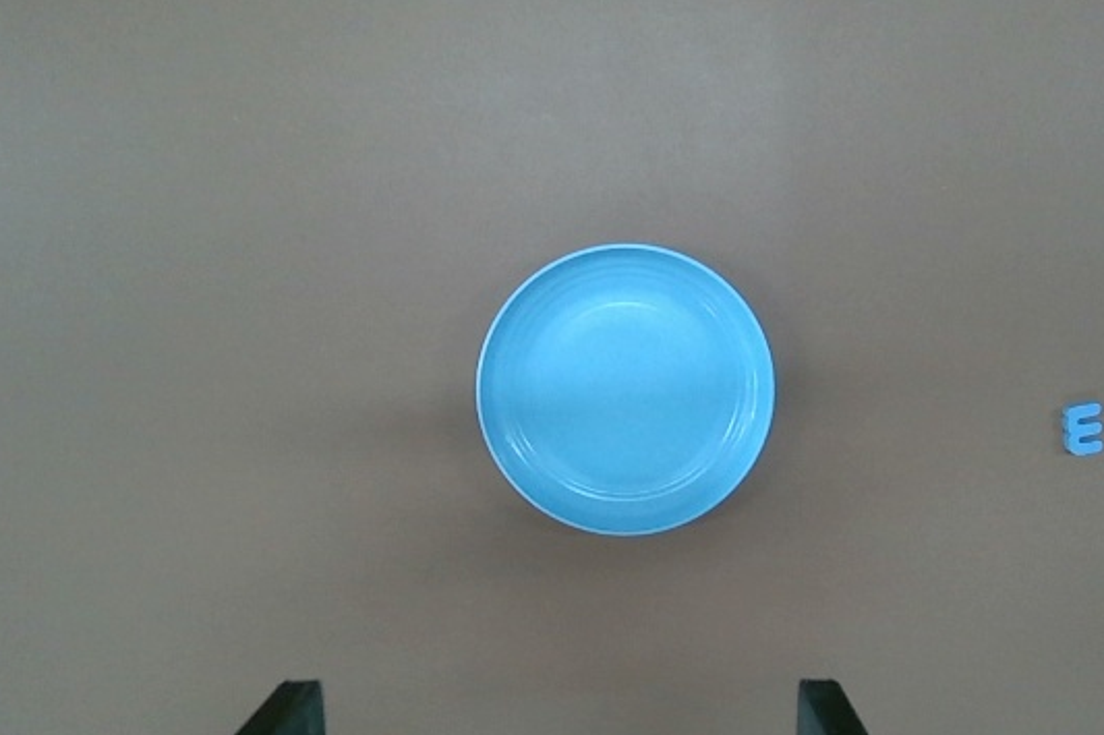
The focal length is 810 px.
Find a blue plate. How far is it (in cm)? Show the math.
Pixel: (628, 363)
Edges: (477, 390), (773, 390)
Span in pixels = 773 - 477 = 296 px
True span ≈ 19.7 cm
Distance = focal length · true span / span in pixels = 810 · 19.7 / 296 = 53.9 cm
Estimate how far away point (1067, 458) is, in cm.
57.0
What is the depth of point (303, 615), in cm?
58.9
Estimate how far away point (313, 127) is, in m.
0.520
